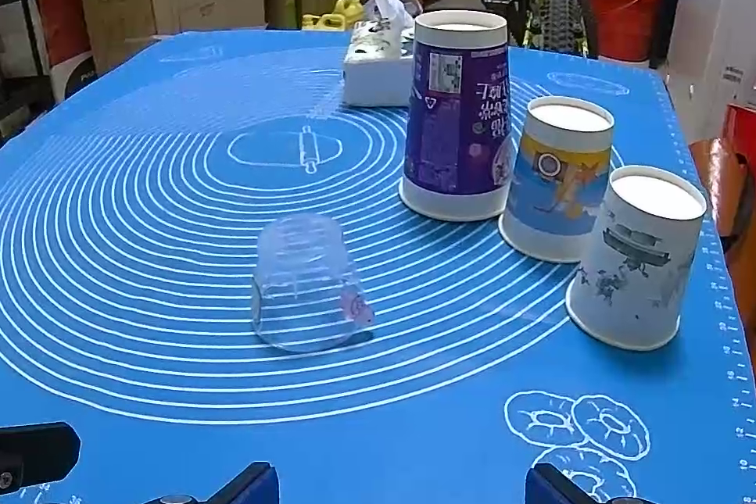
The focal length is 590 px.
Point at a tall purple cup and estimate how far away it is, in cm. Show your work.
Position in the image: (458, 152)
Edges: (409, 111), (508, 120)
Apparent size = sqrt((508 - 409)^2 + (120 - 111)^2) = 99 px
True size ≈ 6.1 cm
Distance from the camera = focal length * true size / apparent size = 590 * 6.1 / 99 = 36.4 cm
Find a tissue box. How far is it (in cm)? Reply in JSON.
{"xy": [380, 54], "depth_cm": 47.2}
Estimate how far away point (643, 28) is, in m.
1.835
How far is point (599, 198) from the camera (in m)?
0.326
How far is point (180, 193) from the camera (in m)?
0.404
